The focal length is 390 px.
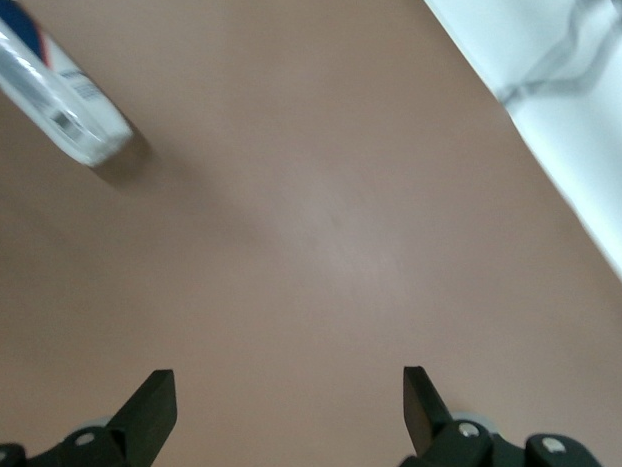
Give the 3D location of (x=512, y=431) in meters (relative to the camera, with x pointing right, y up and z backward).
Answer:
(0.320, -0.315, -0.606)

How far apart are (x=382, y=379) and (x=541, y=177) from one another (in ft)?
1.22

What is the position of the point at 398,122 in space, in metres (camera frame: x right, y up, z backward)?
(0.116, 0.147, -0.508)

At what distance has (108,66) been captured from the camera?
0.45 m

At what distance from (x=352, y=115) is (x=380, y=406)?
415mm

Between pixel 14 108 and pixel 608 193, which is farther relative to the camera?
pixel 608 193

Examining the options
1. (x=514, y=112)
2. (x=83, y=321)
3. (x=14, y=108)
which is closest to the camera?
(x=14, y=108)

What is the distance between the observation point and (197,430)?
0.53 m

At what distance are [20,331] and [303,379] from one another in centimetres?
36.4

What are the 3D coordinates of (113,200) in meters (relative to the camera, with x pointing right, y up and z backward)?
(-0.241, 0.040, -0.472)

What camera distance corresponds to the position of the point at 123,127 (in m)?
0.42

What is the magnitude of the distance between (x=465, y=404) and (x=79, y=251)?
58.4 centimetres

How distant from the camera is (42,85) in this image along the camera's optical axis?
1.236 feet

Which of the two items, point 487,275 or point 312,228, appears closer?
point 312,228

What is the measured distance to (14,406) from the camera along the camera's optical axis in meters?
0.49

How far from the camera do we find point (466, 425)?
0.345ft

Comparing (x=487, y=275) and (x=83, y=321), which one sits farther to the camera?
(x=487, y=275)

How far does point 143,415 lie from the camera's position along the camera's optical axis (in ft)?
0.40

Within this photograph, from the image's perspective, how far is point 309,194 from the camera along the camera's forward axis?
50.5cm

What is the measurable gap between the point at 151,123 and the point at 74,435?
0.43 m

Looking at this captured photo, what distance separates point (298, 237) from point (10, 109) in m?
0.36

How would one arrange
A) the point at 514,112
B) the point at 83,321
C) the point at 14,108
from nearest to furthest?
the point at 14,108 → the point at 83,321 → the point at 514,112

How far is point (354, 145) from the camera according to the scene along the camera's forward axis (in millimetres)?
505
